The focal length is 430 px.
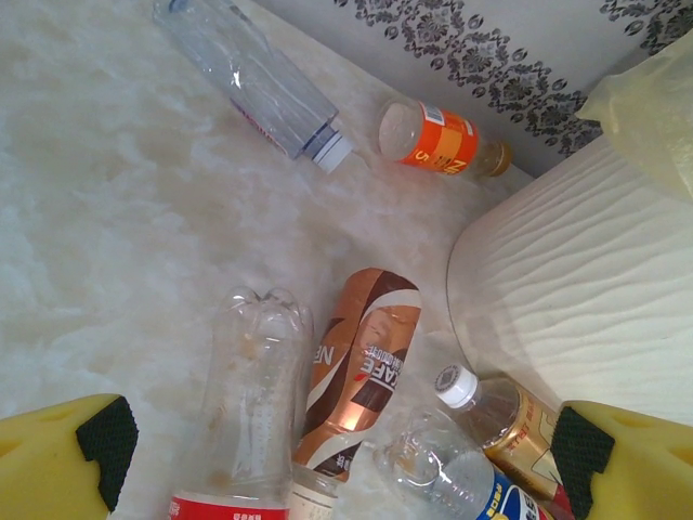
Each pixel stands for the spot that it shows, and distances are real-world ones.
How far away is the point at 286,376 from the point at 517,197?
0.255 m

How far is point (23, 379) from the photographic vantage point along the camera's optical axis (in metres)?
0.227

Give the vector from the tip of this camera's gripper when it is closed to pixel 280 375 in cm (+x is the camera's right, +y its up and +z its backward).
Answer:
(-3.4, -3.0, -15.2)

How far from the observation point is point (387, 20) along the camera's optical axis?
0.420 metres

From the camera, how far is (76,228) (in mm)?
266

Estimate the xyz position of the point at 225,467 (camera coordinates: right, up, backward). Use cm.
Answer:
(-5.7, -10.2, -21.1)

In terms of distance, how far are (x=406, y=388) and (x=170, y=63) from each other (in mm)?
323

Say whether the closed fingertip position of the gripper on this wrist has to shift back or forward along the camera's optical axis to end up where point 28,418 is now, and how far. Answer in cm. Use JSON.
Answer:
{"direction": "back", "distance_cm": 1.7}

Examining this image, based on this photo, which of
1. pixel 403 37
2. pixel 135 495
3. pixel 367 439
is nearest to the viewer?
pixel 135 495

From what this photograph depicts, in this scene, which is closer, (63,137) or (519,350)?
(63,137)

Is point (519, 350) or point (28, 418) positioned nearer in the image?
point (28, 418)

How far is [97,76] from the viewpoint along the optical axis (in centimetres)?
30.7

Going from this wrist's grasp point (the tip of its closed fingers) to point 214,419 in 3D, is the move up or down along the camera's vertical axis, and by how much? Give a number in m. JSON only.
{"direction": "down", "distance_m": 0.050}

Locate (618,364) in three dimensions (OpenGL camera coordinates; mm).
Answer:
(181, -65, -273)

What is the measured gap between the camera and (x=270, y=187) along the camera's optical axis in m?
0.346

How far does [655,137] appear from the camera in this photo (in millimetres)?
212

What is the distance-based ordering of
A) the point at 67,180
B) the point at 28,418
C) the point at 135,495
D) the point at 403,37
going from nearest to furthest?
the point at 28,418, the point at 135,495, the point at 67,180, the point at 403,37

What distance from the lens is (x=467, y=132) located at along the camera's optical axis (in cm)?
40.1

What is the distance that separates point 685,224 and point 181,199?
0.309 meters

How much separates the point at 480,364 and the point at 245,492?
23.8 centimetres

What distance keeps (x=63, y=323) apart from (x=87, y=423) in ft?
0.664

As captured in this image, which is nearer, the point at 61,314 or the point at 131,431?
the point at 131,431

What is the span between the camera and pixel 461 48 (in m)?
0.433

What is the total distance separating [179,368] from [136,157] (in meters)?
0.151

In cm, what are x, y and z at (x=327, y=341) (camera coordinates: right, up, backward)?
(-0.8, -5.2, -28.5)

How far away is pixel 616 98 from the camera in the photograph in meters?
0.224

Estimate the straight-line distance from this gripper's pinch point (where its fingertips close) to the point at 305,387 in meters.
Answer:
0.209
